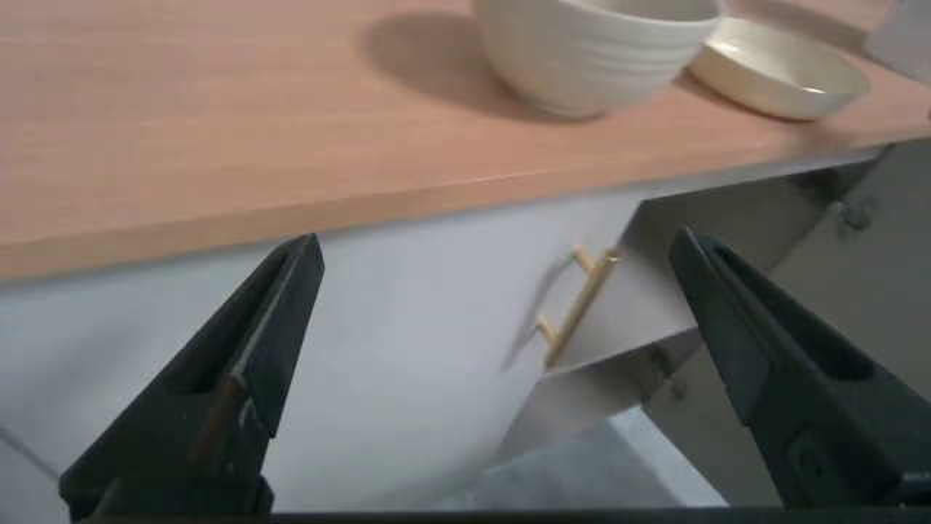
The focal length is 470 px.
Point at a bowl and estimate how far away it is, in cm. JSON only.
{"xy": [586, 56], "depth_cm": 23.9}
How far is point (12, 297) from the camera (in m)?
0.18
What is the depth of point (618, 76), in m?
0.25
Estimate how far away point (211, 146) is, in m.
0.20
